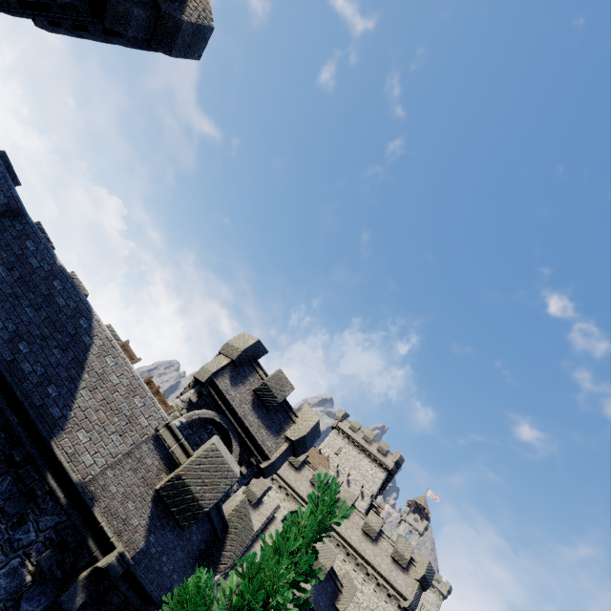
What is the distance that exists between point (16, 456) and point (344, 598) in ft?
81.9

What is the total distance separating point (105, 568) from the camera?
23.8 feet

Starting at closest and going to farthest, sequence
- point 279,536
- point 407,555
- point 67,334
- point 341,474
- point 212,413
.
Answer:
point 279,536
point 67,334
point 212,413
point 407,555
point 341,474

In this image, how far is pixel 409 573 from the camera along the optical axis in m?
25.7

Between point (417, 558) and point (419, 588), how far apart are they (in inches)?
81.7

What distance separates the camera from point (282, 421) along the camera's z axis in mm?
15594

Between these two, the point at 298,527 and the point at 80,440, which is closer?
the point at 298,527

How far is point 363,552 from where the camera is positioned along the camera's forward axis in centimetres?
2641

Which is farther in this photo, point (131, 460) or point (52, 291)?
point (52, 291)

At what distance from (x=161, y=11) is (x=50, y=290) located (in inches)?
355

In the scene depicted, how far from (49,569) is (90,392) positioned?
405cm

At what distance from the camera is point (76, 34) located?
13336 millimetres

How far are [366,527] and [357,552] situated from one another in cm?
200

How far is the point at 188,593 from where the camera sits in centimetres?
495

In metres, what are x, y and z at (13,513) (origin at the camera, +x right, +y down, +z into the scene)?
(-6.90, 4.91, 7.23)

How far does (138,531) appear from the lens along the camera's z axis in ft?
26.3

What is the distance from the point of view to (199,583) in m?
5.11

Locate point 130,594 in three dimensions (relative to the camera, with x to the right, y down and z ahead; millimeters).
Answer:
(-4664, 7688, 8133)

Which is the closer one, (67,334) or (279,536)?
(279,536)

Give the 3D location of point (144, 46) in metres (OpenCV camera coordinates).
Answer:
(-5.93, -9.56, 11.27)

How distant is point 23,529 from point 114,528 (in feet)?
6.45

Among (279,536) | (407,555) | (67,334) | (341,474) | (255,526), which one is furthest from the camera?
(341,474)

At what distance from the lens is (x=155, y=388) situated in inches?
517
